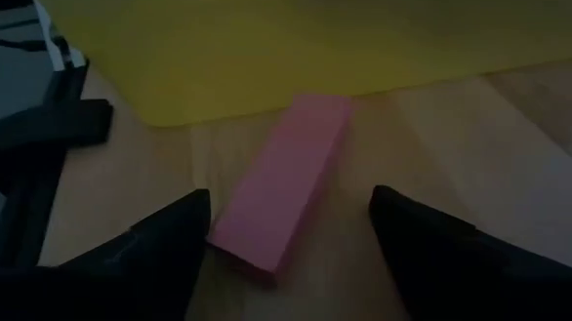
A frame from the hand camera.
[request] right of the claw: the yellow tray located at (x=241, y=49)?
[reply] No.
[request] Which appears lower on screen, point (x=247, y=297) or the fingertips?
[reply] In the photo, point (x=247, y=297) appears lower than the fingertips.
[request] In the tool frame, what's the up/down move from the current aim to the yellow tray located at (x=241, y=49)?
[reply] In the gripper frame, the vertical correction needed to align with the yellow tray located at (x=241, y=49) is 49 mm up.
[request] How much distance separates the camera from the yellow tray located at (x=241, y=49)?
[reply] Seen from the camera, the yellow tray located at (x=241, y=49) lies at a depth of 111 mm.
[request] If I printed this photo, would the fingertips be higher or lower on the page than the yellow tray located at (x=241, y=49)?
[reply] The fingertips are lower in the photo.
